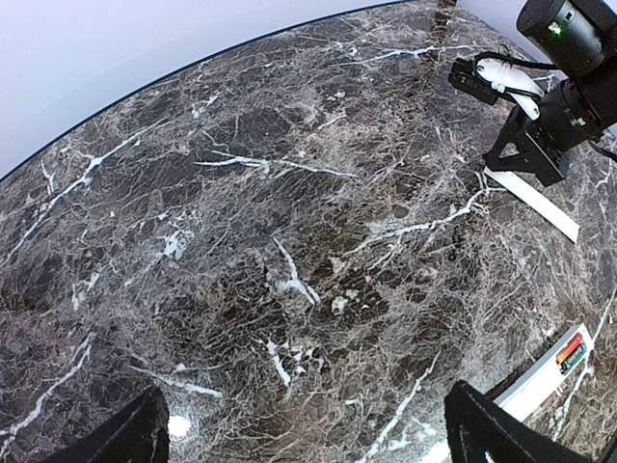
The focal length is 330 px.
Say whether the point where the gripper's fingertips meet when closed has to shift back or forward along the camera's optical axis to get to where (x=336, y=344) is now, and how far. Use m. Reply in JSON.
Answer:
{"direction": "forward", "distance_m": 0.167}

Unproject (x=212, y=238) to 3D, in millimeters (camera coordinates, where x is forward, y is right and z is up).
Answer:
(297, -81, -5)

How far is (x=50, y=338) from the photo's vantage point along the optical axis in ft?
0.813

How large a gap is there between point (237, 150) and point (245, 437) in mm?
275

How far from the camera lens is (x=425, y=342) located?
0.851 feet

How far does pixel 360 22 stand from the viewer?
0.469 m

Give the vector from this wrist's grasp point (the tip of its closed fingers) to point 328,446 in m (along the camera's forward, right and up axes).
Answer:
(0.130, 0.020, -0.114)

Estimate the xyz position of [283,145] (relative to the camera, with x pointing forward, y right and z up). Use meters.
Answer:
(0.346, -0.017, 0.094)

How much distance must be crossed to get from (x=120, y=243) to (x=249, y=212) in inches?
5.21

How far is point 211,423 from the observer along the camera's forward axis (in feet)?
0.748

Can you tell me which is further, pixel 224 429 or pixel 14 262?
pixel 14 262

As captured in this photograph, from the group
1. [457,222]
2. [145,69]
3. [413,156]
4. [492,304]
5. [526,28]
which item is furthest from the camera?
[145,69]

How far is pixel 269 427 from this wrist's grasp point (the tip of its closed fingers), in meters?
0.170

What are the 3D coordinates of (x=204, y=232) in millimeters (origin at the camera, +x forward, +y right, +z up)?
(300, -89, 0)

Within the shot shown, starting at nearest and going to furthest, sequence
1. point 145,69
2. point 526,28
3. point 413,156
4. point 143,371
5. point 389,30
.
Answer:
point 526,28 < point 143,371 < point 413,156 < point 145,69 < point 389,30

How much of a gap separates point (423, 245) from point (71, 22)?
1.548ft

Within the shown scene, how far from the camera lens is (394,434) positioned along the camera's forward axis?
0.226 m

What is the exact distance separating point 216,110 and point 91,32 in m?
0.201

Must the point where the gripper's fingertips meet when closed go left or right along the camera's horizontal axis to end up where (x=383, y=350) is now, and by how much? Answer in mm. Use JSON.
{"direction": "right", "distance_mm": 66}

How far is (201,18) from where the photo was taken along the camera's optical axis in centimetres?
38.2

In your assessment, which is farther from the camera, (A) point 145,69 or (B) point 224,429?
(A) point 145,69

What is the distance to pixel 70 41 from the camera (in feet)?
0.956

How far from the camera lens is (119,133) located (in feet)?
1.165

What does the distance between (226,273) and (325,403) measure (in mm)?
138

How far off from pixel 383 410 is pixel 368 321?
7.6 cm

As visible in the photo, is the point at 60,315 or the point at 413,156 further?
the point at 413,156

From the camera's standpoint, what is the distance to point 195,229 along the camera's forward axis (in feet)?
0.988
